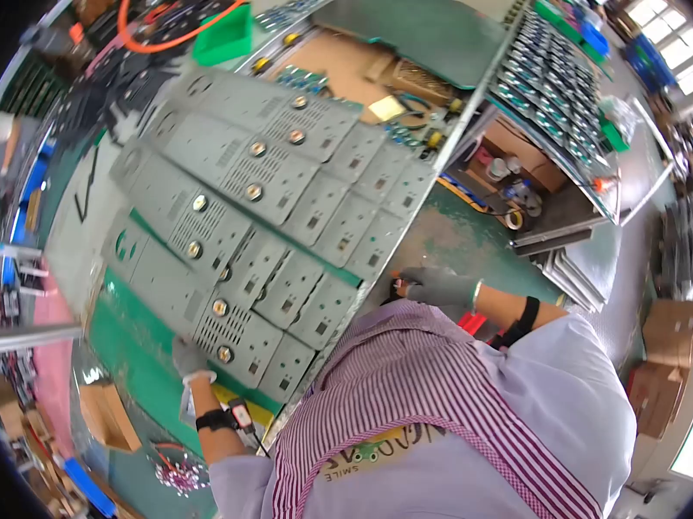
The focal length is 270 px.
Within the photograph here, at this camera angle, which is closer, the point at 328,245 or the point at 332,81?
the point at 328,245

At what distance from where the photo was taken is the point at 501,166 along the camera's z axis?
3.472ft

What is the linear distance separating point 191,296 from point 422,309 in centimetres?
47.7

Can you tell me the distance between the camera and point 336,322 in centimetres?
49.6

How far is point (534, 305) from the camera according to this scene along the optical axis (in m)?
0.293

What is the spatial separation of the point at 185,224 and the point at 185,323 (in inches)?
8.26

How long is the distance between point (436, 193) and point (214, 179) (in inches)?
45.07

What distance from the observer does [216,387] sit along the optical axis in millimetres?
477

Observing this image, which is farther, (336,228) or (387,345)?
(336,228)

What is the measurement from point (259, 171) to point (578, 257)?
179.7 cm

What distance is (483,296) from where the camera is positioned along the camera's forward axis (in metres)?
0.334

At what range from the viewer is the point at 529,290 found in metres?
1.378

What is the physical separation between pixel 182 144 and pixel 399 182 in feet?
1.731

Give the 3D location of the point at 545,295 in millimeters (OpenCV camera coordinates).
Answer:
(1286, 244, 1367)

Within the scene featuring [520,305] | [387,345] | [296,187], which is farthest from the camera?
[296,187]

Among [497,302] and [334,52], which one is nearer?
[497,302]

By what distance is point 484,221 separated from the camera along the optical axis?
133.8 centimetres

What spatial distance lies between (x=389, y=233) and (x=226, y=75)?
618mm

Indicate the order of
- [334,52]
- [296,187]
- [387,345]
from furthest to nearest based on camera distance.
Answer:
[334,52] → [296,187] → [387,345]

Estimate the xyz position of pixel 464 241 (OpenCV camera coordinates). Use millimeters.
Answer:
(635, -97, 1333)

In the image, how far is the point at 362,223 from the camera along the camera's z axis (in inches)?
19.53

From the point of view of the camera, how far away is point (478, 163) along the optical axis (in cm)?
120.6

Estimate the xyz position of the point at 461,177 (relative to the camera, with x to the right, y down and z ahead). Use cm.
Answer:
(60.2, -43.7, 126.7)
